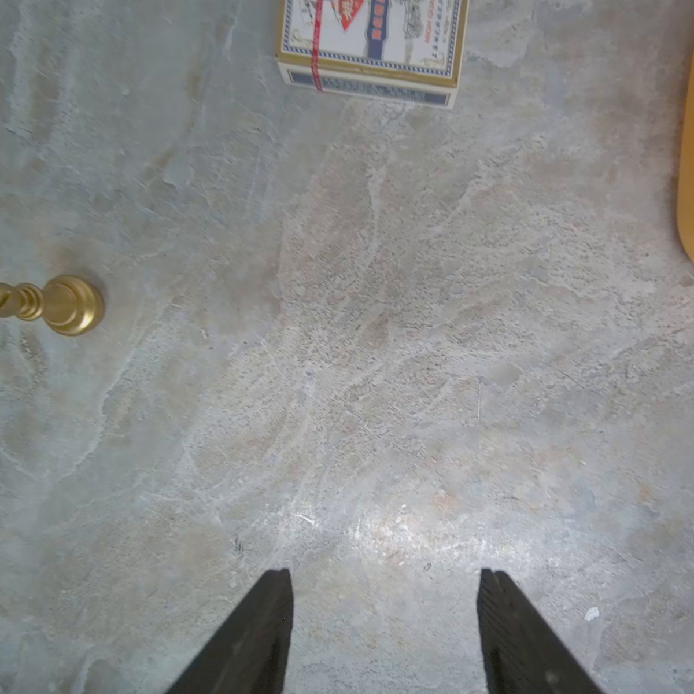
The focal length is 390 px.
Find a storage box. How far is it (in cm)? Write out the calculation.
Pixel: (386, 49)
Opposite edges: (278, 41), (463, 54)
Size in the image = √((463 - 278)² + (54 - 41)²) = 185 px
True size ≈ 8.5 cm
Depth = focal length · true size / size in the image = 390 · 8.5 / 185 = 17.9 cm
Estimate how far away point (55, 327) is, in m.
0.193
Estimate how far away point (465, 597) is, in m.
0.222
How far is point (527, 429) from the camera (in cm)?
21.4
